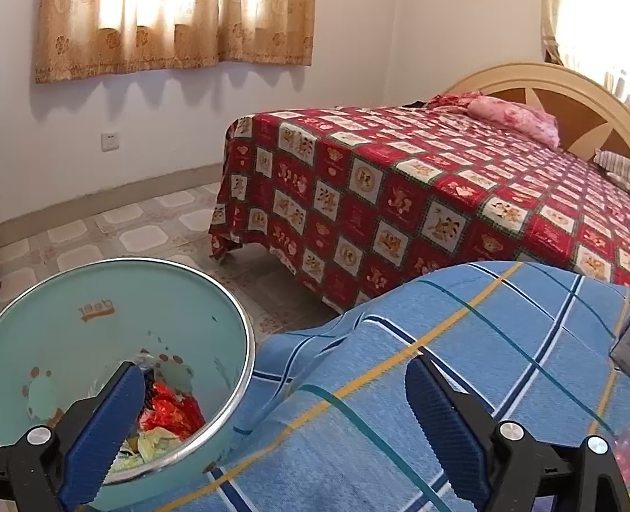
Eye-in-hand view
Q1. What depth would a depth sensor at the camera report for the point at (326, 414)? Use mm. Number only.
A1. 180

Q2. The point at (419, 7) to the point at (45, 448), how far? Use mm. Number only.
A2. 3086

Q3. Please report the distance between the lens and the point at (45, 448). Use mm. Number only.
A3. 50

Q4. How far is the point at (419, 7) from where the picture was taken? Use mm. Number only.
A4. 2193

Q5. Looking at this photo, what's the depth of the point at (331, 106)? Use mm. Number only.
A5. 2383

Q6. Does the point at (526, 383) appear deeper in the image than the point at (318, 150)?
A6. nope

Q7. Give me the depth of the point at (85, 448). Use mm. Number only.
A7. 59

